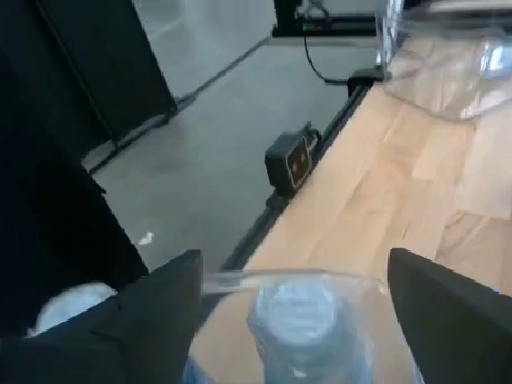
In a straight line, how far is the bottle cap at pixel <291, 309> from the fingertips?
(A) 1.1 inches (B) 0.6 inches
(B) 0.6 inches
